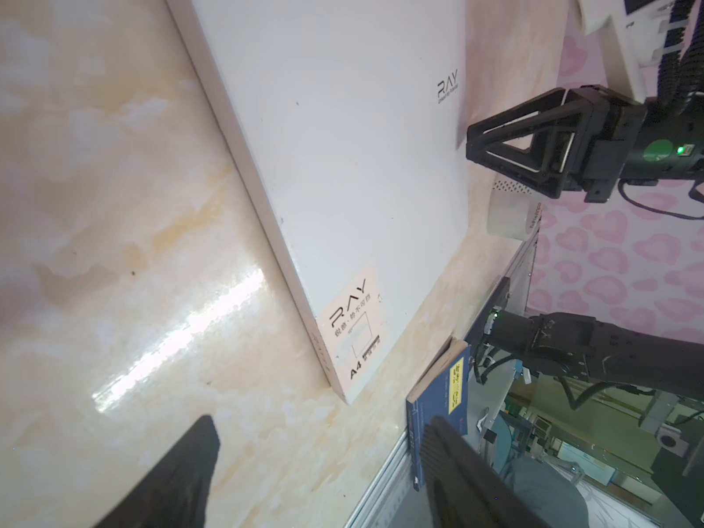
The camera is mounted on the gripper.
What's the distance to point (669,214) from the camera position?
602 mm
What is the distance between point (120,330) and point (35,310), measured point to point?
28 mm
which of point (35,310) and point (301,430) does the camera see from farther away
Point (301,430)
